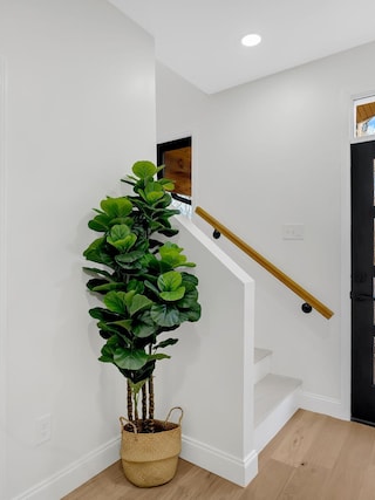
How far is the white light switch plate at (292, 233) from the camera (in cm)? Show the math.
Endpoints: (282, 232), (303, 232)
True span: about 17.5 cm
Span in the image = 303 - 282 = 21 px
Focal length: about 350 px
Distance = focal length * true span / span in the image = 350 * 17.5 / 21 = 291.7 cm
